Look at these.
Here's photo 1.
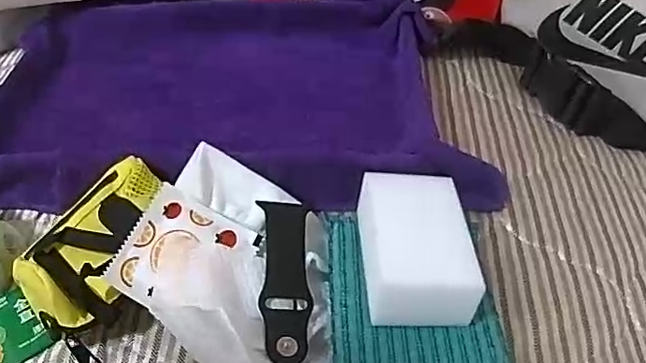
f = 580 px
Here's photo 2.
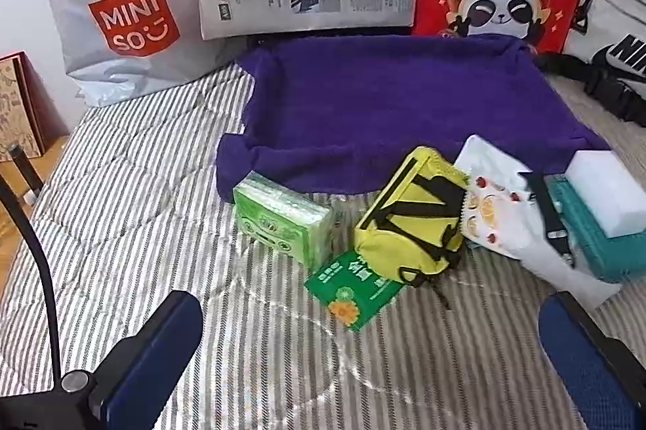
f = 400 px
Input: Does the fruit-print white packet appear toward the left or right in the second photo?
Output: right
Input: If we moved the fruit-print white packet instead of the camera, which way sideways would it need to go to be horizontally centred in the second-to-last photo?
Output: right
